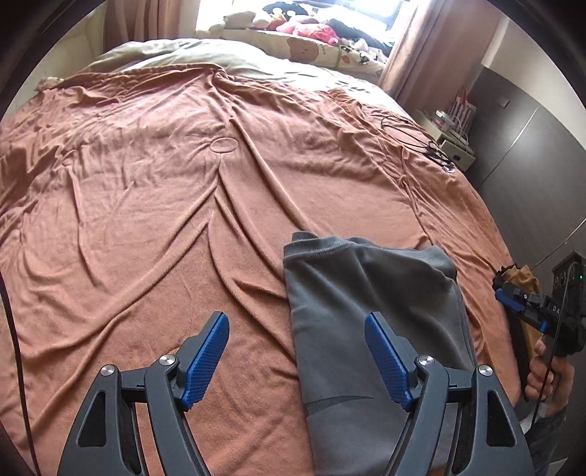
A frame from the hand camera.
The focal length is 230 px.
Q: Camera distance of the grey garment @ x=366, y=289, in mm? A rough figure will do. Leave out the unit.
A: 281
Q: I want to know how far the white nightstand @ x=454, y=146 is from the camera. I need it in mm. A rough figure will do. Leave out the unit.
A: 1158
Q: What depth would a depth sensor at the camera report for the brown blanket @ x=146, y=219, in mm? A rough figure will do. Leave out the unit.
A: 299
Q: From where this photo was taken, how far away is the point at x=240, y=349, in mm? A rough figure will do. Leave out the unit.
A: 233
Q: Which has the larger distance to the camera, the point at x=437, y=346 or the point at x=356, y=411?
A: point at x=437, y=346
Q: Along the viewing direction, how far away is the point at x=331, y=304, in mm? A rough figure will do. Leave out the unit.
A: 267
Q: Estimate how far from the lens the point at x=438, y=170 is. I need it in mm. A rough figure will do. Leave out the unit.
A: 558
